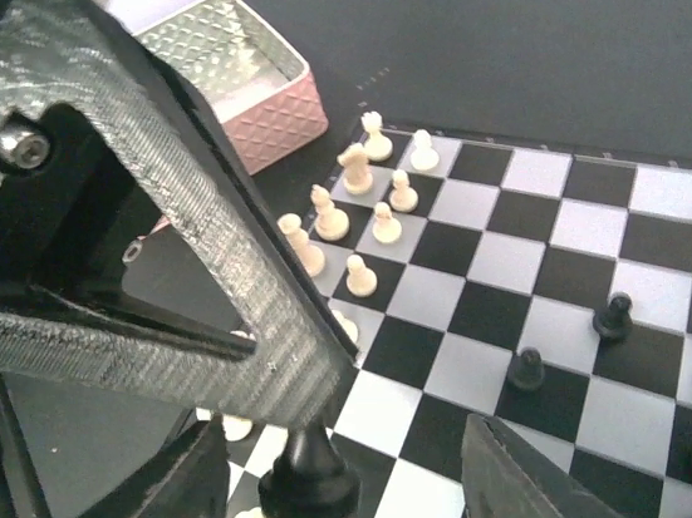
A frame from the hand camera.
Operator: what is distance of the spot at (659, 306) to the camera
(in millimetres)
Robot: 222 mm
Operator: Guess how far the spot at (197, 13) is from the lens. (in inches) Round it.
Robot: 17 in
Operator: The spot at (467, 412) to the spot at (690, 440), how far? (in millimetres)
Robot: 83 mm
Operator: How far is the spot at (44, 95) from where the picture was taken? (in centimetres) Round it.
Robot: 7 cm
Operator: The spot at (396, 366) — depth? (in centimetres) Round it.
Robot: 23 cm
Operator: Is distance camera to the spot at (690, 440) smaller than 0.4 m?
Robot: yes
